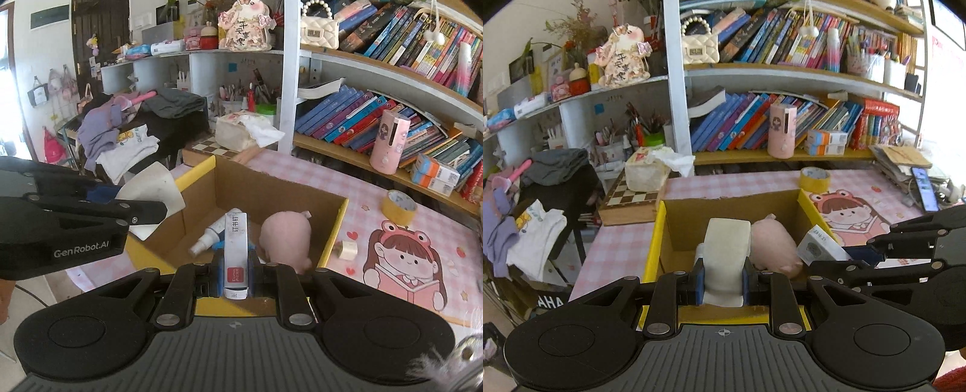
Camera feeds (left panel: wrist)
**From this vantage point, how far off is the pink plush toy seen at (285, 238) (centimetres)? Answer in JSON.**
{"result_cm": 30.0}

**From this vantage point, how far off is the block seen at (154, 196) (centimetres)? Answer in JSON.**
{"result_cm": 16.5}

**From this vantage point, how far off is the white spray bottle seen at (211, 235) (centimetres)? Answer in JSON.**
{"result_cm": 35.7}

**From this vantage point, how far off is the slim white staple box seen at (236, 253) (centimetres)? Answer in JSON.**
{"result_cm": 13.0}

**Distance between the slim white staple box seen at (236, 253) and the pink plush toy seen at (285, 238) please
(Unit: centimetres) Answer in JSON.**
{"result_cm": 18.4}

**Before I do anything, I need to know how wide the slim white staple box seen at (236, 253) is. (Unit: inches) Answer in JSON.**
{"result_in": 0.6}

